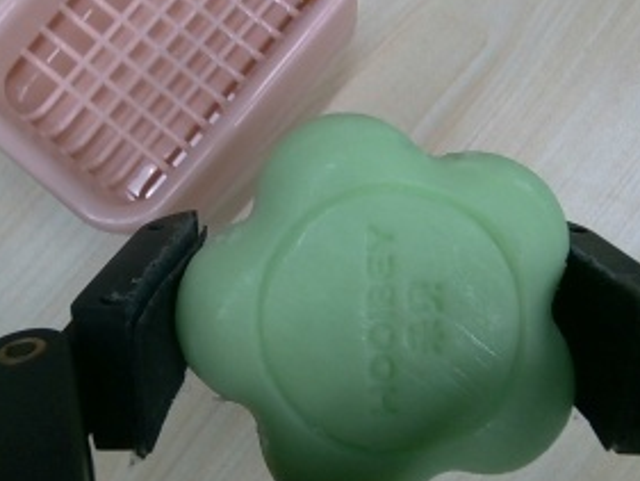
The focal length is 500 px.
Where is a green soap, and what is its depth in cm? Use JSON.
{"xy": [365, 324], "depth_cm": 7.2}
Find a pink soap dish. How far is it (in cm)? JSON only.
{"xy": [140, 60], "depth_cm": 17.0}
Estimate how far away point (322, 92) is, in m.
0.184
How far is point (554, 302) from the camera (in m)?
0.081
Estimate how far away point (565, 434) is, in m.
0.177
